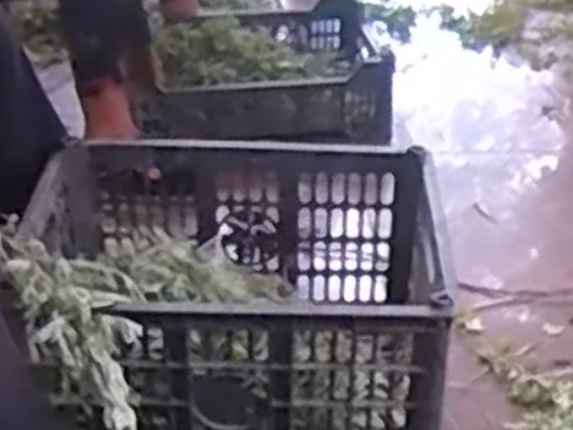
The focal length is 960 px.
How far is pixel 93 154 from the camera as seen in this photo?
4.116 ft

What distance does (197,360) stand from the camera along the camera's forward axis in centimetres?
101.7

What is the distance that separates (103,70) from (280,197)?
442mm

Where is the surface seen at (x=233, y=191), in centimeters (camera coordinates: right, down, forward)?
(-6.9, -3.1, 129.9)

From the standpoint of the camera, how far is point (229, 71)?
1.794m

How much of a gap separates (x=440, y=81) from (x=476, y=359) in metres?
1.039

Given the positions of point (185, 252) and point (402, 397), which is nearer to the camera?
point (402, 397)

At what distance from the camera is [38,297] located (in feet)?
3.113

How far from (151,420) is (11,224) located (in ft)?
0.875

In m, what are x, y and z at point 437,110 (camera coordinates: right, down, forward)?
(0.353, -0.241, 2.206)

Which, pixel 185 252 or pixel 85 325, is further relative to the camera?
pixel 185 252

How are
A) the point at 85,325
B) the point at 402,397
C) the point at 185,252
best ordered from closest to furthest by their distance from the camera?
the point at 85,325 → the point at 402,397 → the point at 185,252

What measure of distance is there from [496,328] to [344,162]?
0.348 m

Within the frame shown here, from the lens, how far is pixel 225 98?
5.819ft

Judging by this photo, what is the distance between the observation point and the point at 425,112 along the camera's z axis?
2215 millimetres

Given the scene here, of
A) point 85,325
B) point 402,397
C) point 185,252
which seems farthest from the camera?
point 185,252

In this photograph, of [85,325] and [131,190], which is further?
[131,190]

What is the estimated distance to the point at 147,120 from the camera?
5.400ft

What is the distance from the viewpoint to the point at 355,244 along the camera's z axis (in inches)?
52.35

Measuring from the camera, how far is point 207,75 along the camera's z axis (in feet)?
5.873

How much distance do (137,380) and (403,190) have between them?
0.444 m

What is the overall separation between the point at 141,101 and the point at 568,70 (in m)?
1.024

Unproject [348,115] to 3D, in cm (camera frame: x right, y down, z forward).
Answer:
(12.2, -19.1, 185.3)
